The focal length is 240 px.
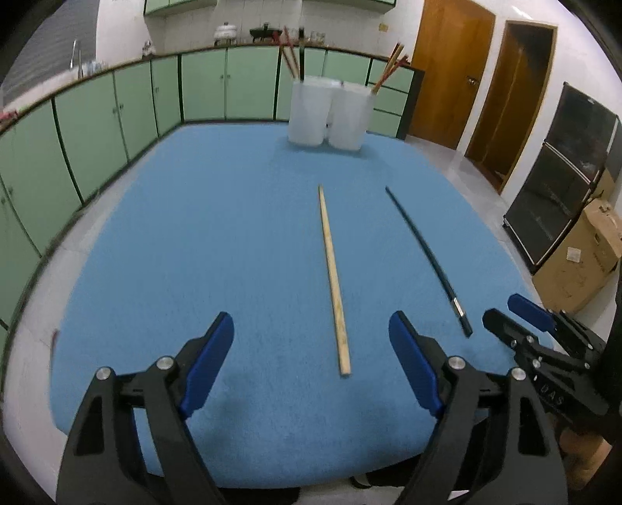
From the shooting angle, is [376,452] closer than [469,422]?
No

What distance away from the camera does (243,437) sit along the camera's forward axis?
120 mm

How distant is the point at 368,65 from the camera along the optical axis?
1462 mm

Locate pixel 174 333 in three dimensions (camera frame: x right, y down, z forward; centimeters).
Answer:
(-11.0, 6.3, 16.1)

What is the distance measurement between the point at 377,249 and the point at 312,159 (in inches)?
8.30

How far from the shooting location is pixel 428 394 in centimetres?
6.3

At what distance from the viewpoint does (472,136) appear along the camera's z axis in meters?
2.129

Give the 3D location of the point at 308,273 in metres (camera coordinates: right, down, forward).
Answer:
(-0.004, 0.016, 0.220)

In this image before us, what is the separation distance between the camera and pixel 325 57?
1446 millimetres

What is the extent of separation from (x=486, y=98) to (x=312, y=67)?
2014 millimetres

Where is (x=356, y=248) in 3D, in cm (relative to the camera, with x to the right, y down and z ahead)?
(4.7, -0.7, 24.9)

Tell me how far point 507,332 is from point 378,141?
1.621ft

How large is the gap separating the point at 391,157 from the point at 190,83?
219.5 centimetres

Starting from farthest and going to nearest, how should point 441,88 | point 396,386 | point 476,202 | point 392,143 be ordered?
point 441,88 → point 476,202 → point 392,143 → point 396,386

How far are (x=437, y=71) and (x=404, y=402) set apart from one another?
9.664 feet

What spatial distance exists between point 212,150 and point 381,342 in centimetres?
40.0

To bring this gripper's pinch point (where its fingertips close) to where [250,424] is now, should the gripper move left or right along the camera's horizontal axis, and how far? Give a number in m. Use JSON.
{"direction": "left", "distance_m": 0.041}

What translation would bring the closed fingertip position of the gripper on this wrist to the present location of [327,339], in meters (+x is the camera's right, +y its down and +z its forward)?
(0.012, 0.030, 0.047)

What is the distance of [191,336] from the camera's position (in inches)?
6.40

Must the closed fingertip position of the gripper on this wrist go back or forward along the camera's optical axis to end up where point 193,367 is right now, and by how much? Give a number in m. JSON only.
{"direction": "back", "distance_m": 0.062}

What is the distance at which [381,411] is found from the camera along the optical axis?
14.1cm

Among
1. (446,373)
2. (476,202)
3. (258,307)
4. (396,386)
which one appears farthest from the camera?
(476,202)

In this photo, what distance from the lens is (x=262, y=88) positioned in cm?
167.2

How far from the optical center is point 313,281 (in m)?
0.214

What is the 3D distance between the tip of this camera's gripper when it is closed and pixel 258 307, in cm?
7.4

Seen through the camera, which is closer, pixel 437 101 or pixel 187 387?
pixel 187 387

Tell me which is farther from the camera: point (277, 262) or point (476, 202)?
point (476, 202)
